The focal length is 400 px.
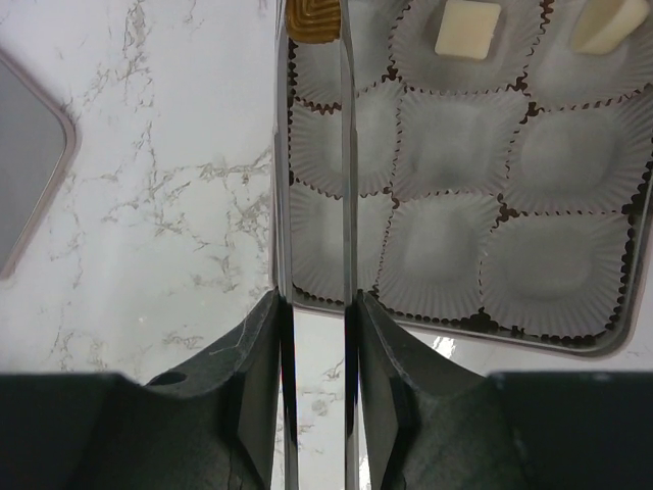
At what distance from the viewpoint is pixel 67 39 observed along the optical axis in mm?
301

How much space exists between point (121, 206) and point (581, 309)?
32.2 centimetres

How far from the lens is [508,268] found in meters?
0.226

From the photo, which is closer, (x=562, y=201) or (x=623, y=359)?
(x=562, y=201)

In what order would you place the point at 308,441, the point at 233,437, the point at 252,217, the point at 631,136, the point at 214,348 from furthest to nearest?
the point at 308,441, the point at 252,217, the point at 631,136, the point at 214,348, the point at 233,437

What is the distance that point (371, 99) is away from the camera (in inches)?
8.61

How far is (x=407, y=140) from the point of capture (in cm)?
21.9

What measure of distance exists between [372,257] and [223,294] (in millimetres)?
131

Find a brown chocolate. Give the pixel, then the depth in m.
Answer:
[313, 18], 0.129 m

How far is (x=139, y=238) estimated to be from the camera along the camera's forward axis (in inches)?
12.41

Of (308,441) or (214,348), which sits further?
(308,441)

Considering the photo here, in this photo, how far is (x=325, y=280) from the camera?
25.8cm

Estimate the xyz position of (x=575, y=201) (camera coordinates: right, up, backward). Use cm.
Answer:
(12.8, 2.3, -20.1)

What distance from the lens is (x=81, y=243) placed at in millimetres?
333

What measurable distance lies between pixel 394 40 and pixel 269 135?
102mm

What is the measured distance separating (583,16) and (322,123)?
13.6cm

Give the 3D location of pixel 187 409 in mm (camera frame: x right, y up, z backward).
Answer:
(-16, -19, -45)

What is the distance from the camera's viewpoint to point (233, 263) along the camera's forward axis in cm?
29.6
